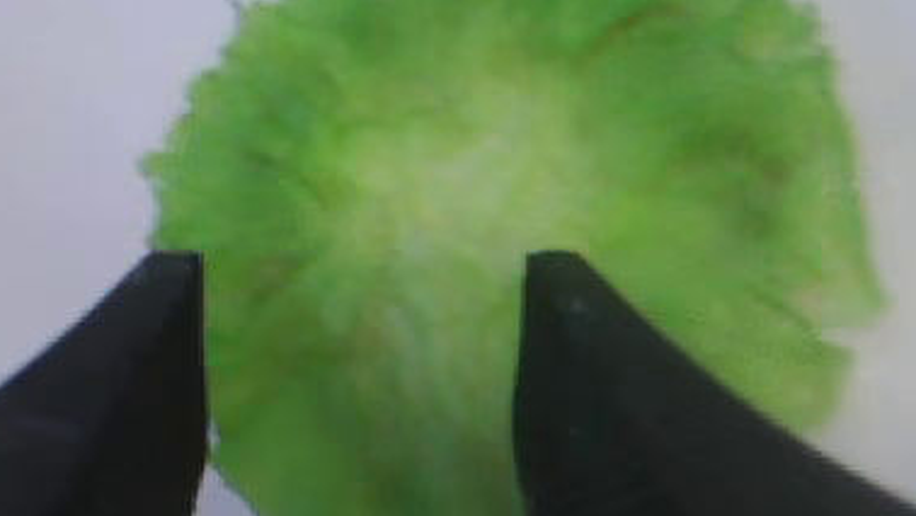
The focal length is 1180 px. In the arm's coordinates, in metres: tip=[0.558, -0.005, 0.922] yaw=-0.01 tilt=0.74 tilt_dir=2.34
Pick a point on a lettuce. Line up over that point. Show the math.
Lettuce: pixel (546, 61)
Going straight down, the gripper lands at: (631, 306)
Error right in the image: about -0.005 m
Error up in the image: about 0.038 m
Image right, in the arm's axes = (cos(yaw), sin(yaw)) = (cos(-0.01), sin(-0.01)) = (1.000, -0.010)
Image up, in the arm's axes = (-sin(yaw), cos(yaw)) = (0.010, 1.000)
Move = error right * image right + error up * image up = -0.005 * (1.000, -0.010) + 0.038 * (0.010, 1.000) = (-0.005, 0.038) m
New position = tip + move = (0.558, -0.005) + (-0.005, 0.038) = (0.553, 0.033) m
Distance to move = sqrt((-0.005)^2 + 0.038^2) = 0.038 m
Already lined up (within 0.02 m)? 0.038 >= 0.02, so no
